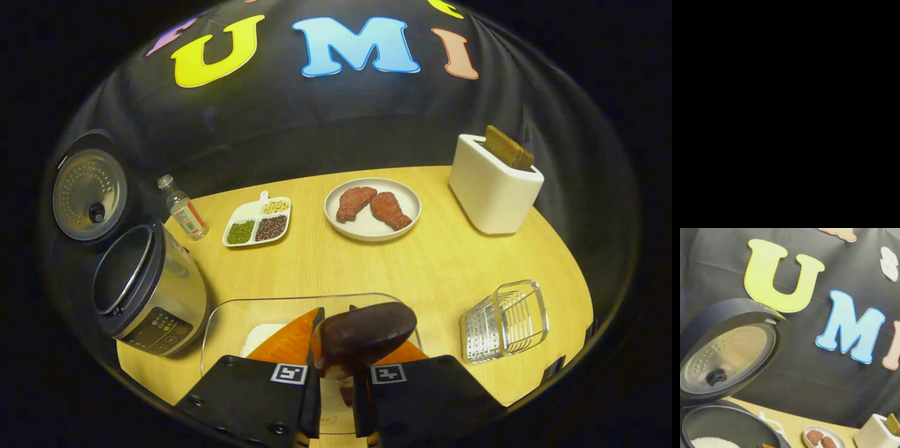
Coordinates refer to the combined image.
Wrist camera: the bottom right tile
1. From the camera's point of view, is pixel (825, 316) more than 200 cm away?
No
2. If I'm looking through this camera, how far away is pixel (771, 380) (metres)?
Somewhere near 0.900 m.
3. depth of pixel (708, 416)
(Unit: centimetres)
Pixel (708, 416) sits about 37.4 cm away.
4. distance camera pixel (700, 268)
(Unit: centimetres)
Looks like 72.8 cm.
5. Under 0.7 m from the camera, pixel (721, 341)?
Yes
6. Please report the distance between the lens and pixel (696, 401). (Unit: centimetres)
Looks like 35.3 cm.
